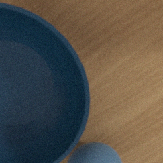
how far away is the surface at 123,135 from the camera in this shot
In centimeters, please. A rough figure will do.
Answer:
26 centimeters
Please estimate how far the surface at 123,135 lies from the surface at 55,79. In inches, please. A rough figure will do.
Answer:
3 inches
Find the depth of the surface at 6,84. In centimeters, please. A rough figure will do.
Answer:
25 centimeters
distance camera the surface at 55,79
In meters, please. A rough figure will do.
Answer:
0.25 meters
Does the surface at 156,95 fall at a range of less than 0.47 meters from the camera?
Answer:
Yes
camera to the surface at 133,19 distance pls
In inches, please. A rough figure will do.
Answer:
9 inches
